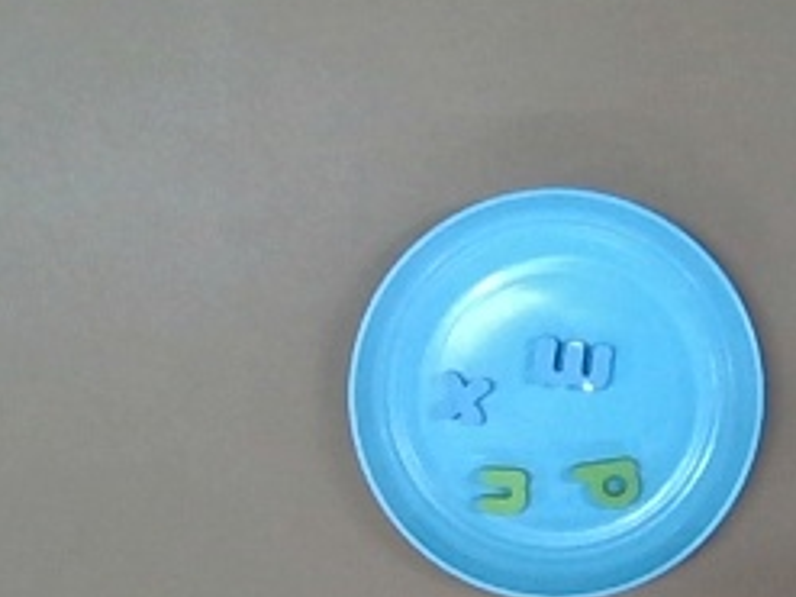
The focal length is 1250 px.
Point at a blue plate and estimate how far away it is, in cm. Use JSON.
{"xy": [559, 369], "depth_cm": 61.8}
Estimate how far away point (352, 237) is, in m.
0.616
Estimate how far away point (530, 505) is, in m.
0.627
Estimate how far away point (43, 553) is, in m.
0.635
